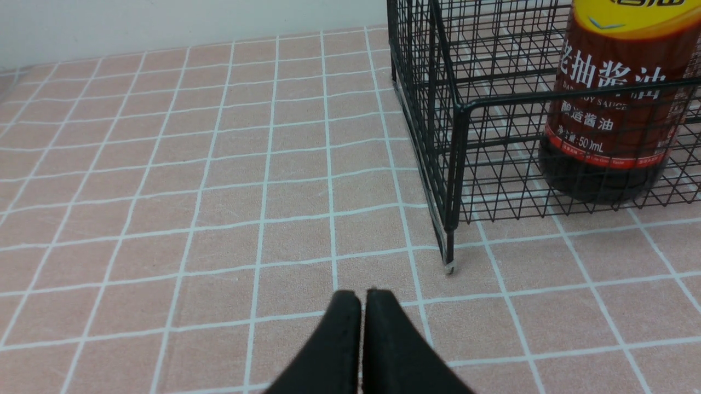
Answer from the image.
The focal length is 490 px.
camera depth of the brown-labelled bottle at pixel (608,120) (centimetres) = 25
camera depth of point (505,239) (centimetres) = 31
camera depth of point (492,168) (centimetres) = 35
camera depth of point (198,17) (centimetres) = 54
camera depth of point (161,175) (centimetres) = 38
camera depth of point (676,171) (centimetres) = 34
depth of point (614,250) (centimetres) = 30
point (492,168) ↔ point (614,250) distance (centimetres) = 9
